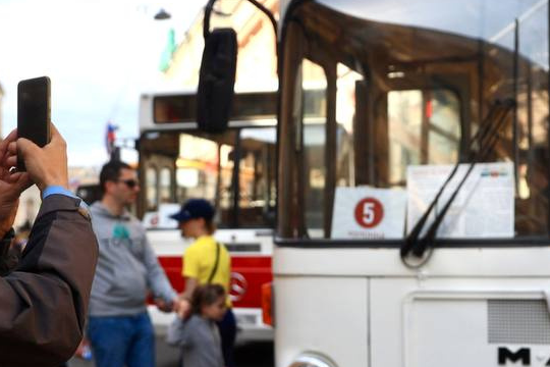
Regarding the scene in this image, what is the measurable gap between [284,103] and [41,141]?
291 cm

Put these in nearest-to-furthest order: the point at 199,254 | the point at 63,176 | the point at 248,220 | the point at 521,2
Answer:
the point at 63,176, the point at 521,2, the point at 199,254, the point at 248,220

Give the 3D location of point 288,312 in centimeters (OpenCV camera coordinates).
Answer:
(6, 54, 461)

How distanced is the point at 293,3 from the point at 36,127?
2940mm

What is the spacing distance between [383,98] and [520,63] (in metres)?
0.60

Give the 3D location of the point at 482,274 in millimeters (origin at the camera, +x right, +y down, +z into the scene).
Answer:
(799, 351, 4243)

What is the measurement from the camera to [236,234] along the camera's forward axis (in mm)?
11315

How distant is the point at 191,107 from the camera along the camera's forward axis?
12214 millimetres

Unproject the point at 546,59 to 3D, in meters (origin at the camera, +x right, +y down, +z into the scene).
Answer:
(1.05, -0.48, 4.27)

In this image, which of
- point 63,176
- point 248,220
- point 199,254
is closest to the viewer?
point 63,176

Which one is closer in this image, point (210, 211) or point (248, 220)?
point (210, 211)

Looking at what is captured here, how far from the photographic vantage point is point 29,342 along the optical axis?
1.68 meters

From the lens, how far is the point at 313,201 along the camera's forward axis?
4.67m

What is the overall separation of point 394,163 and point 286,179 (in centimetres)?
48

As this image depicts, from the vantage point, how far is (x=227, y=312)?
724cm

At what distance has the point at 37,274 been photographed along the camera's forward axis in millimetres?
1733

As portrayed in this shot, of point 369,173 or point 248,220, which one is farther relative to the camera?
point 248,220

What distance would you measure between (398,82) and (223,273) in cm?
288

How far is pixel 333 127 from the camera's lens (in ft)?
15.4

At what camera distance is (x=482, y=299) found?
4.24 metres

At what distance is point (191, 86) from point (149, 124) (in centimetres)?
92

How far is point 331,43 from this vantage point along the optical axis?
471 cm

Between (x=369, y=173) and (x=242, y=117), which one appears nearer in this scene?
(x=369, y=173)
